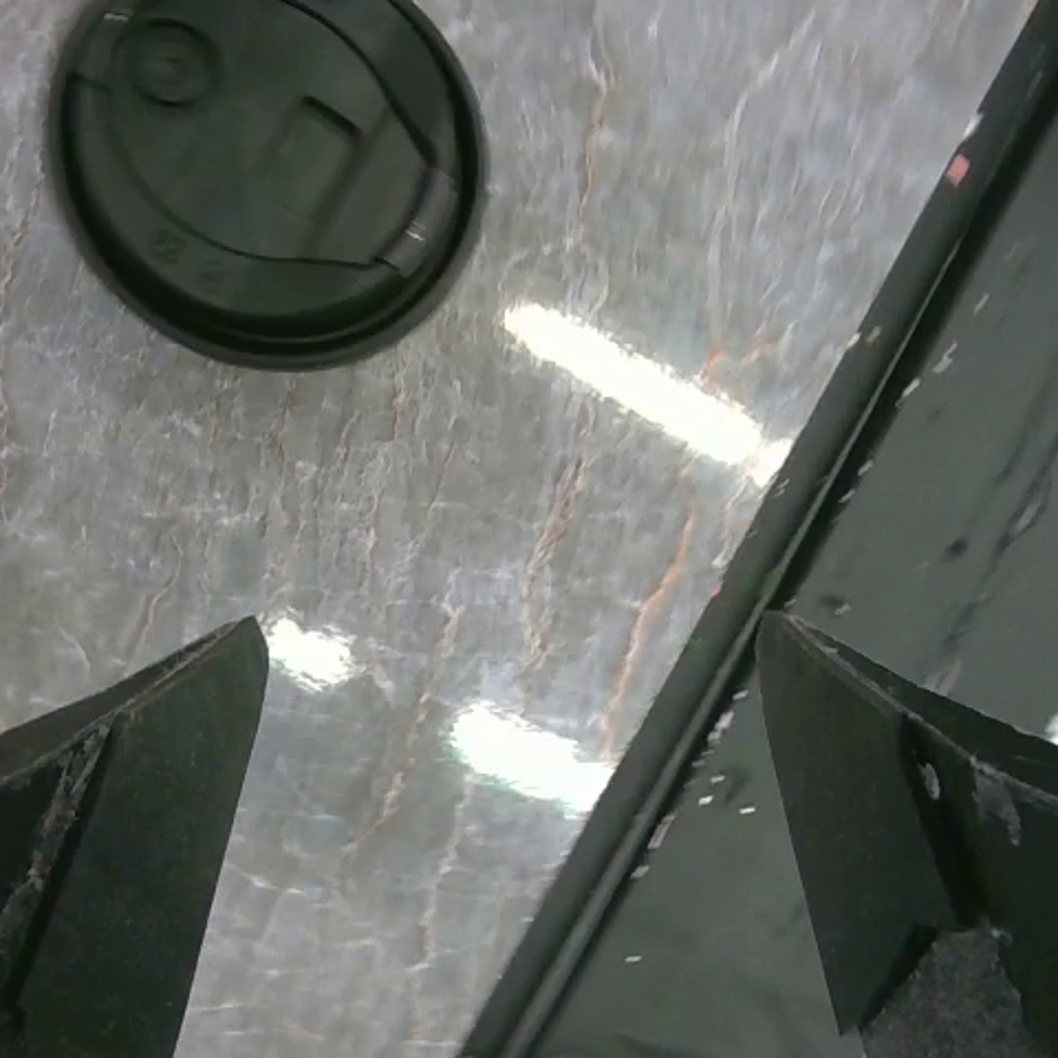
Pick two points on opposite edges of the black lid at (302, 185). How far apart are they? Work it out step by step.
True size ≈ 8.4 cm
Endpoints: (58, 185), (483, 185)
Apparent size = 483 - 58 = 425 px
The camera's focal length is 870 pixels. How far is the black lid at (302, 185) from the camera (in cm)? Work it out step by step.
Distance from the camera = focal length · true size / apparent size = 870 · 8.4 / 425 = 17.2 cm
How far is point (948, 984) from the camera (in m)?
0.085
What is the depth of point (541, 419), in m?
0.285
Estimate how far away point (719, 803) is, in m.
0.304
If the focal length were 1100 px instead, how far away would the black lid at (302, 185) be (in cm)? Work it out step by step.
Distance from the camera = focal length · true size / apparent size = 1100 · 8.4 / 425 = 21.7 cm
